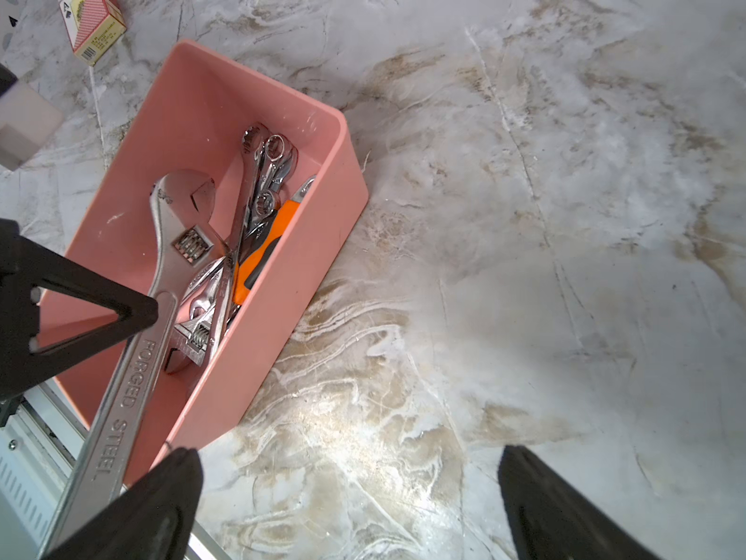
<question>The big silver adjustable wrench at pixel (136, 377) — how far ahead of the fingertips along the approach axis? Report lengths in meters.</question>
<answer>0.080 m</answer>
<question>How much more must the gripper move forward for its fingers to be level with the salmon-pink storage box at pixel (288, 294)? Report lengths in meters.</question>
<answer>0.122 m</answer>
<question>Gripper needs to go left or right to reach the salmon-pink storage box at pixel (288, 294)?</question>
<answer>Left</answer>
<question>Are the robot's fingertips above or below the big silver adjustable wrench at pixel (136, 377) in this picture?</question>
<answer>Below</answer>
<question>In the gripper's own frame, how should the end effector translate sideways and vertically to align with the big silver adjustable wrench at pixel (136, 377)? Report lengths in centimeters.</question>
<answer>Left by 12.8 cm, down by 4.2 cm</answer>
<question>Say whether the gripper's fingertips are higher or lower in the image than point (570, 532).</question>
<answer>Higher</answer>
